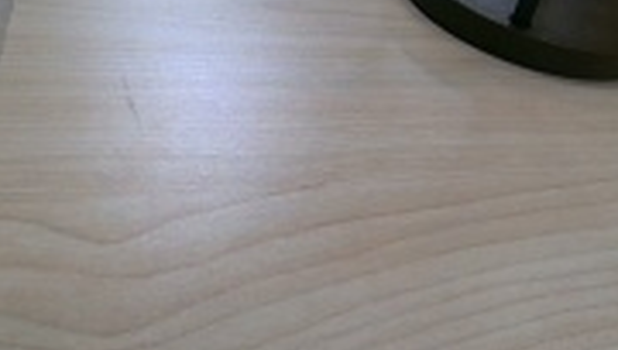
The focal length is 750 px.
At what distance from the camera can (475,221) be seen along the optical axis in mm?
197

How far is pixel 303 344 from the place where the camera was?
15.3 centimetres

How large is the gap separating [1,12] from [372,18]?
12.6 cm

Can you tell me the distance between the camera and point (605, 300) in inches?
7.32

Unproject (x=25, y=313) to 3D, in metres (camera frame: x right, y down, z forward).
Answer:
(-0.056, 0.027, 0.142)

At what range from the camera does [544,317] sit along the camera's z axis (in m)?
0.176

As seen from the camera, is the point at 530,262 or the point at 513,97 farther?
the point at 513,97

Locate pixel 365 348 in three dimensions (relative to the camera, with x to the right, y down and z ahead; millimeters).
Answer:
(12, 36, 156)

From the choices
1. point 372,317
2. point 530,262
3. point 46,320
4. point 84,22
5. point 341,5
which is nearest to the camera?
point 46,320

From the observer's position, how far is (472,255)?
0.613 ft

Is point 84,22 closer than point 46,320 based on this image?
No

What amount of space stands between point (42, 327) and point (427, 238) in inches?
3.73

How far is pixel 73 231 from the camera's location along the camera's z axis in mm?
161

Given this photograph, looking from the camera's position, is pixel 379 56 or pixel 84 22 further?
pixel 379 56

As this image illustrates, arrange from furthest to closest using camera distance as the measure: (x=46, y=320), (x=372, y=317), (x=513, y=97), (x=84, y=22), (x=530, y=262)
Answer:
(x=513, y=97)
(x=84, y=22)
(x=530, y=262)
(x=372, y=317)
(x=46, y=320)

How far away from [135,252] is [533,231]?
0.104 meters

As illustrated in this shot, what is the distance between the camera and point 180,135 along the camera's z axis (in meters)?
0.196

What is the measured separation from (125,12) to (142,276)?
0.366 ft

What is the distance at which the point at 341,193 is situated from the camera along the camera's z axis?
19.4 cm

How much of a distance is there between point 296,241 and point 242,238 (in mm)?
13

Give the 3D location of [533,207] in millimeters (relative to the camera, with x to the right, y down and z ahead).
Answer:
(61, 9, 208)

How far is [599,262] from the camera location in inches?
7.73
